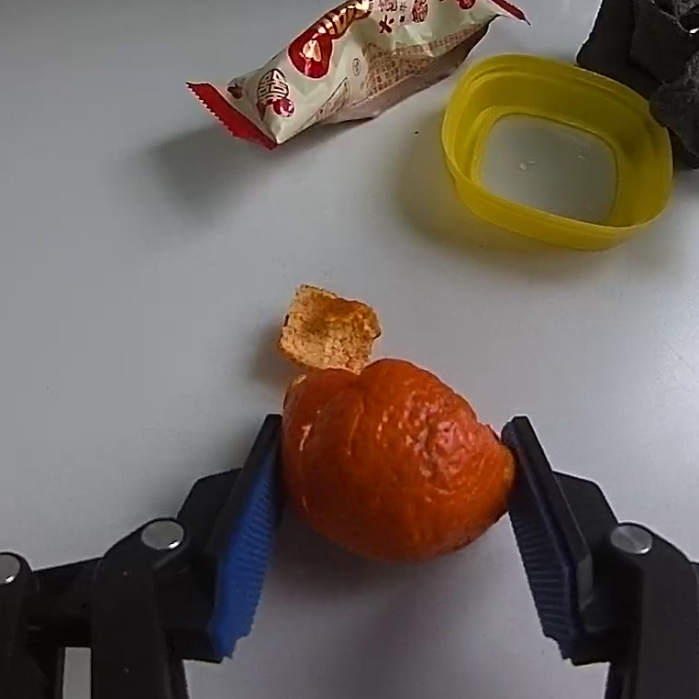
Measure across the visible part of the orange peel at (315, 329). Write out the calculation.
Actual size ≈ 2.2 cm
Edges: (285, 319), (371, 348)
Apparent size = sqrt((371 - 285)^2 + (348 - 319)^2) = 91 px
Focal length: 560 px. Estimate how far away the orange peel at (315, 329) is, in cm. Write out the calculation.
Distance = focal length * actual size / apparent size = 560 * 2.2 / 91 = 13.5 cm
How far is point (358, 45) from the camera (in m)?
0.17
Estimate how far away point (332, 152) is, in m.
0.18
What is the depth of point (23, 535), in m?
0.11
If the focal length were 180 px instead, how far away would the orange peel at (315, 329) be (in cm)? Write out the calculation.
Distance = focal length * actual size / apparent size = 180 * 2.2 / 91 = 4.4 cm
